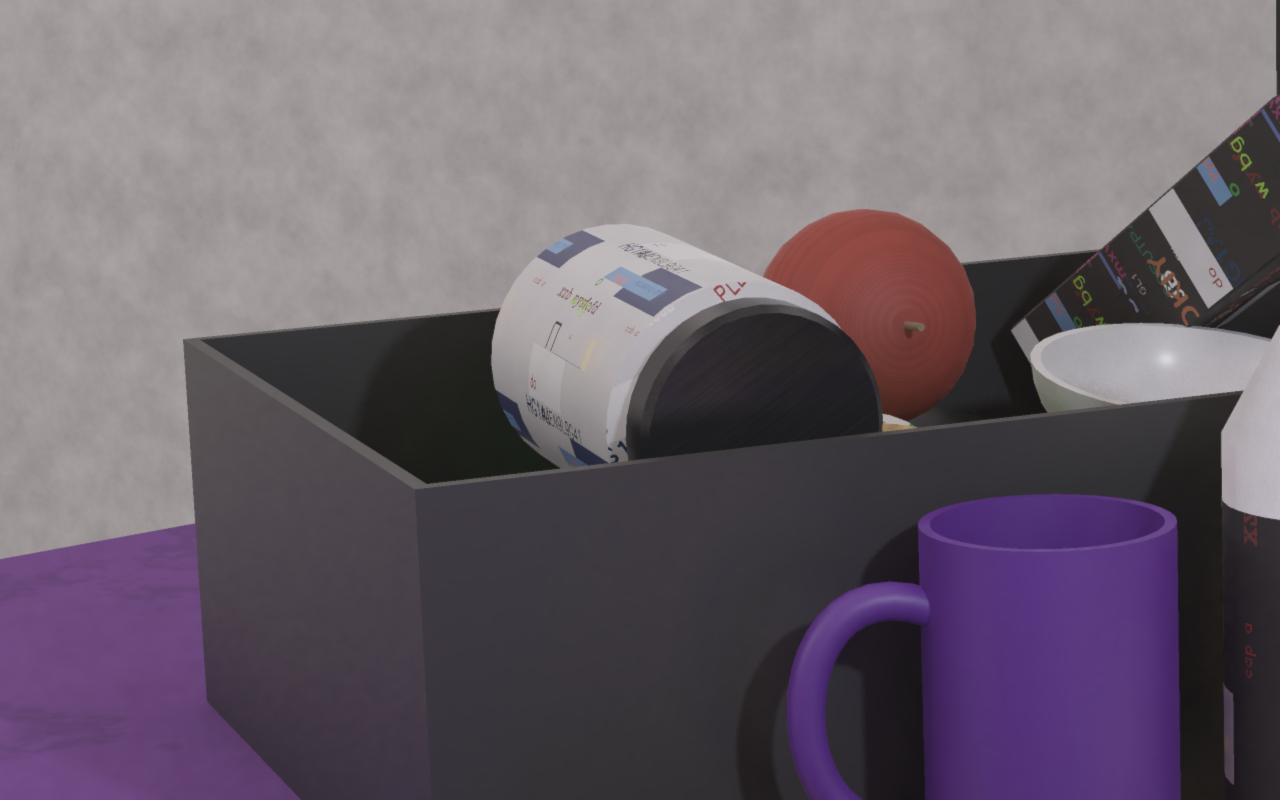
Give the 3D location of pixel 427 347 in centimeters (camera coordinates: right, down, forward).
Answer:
(-6.9, -1.7, 114.0)

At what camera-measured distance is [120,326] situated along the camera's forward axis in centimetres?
429.9

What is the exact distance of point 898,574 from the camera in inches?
36.47

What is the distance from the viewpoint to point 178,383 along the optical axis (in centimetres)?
427.5

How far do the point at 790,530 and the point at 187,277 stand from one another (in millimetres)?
3383

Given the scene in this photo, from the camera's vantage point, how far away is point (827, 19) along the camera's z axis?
3.784 m

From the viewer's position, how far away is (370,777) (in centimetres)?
94.7

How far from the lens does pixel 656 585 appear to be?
90.3cm

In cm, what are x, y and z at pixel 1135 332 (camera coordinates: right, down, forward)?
(15.6, -2.1, 109.8)

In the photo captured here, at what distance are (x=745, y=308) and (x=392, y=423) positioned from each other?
0.243m

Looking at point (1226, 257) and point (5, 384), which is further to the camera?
point (5, 384)

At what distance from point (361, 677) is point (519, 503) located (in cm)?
8.9

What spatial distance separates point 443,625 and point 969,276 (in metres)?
0.373

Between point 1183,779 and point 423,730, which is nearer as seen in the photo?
point 423,730

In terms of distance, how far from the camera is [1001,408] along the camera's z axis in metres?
1.217

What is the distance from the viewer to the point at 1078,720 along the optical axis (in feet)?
2.854

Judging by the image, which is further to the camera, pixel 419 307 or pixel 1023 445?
pixel 419 307

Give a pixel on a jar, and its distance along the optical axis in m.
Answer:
(668, 354), 0.922 m
